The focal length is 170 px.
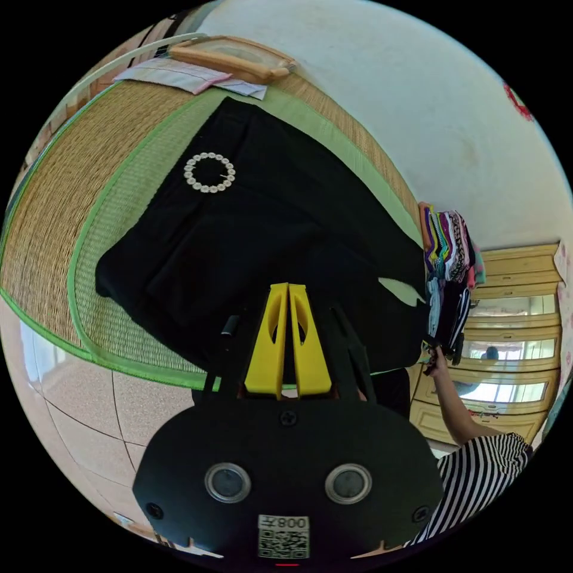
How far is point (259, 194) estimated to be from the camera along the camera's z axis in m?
0.275

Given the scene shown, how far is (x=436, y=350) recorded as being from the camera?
81.3 centimetres

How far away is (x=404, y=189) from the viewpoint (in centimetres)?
82.1

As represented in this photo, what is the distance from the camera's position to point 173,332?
0.637 feet

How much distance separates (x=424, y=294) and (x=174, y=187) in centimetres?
127.8

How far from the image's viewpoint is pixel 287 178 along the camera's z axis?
307mm

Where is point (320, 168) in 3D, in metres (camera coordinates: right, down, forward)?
(0.080, -0.319, 0.361)

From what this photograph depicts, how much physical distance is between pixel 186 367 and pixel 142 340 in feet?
0.241

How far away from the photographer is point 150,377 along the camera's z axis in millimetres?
169

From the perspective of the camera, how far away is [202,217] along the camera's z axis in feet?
0.723

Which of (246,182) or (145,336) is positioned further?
(246,182)

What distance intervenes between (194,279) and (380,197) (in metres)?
0.748

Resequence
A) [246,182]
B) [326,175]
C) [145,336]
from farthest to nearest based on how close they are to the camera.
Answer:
[326,175]
[246,182]
[145,336]

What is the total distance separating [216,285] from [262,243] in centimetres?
10.4

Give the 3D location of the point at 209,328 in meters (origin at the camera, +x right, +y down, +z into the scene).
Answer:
(-0.115, 0.052, 0.222)

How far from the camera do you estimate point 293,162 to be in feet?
1.037

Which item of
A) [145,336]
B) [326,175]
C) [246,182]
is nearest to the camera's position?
[145,336]

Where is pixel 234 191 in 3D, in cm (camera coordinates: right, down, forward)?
(-9.5, -17.1, 24.8)

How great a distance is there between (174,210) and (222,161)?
0.424 feet

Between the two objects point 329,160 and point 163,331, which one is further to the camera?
point 329,160

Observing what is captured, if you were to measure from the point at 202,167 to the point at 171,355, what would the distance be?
0.980ft

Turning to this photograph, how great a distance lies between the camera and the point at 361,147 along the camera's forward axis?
54.1 cm

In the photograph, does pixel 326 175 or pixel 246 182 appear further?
pixel 326 175
